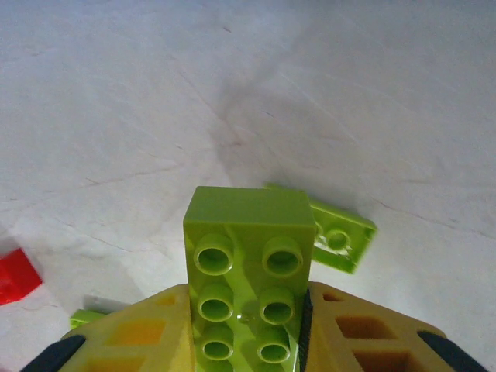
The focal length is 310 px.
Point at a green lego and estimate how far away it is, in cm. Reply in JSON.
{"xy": [83, 317], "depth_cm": 21.6}
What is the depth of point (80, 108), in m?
0.18
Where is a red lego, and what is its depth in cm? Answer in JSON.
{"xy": [19, 278], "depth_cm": 21.3}
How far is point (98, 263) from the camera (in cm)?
21.3
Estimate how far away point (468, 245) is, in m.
0.17
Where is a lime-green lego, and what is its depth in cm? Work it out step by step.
Location: (249, 236)
Edge pixels: (188, 279), (308, 279)
Size in pixels = 308 - 188 = 120 px
Real size ≈ 3.1 cm
Depth = focal length × real size / size in pixels = 310 × 3.1 / 120 = 8.0 cm
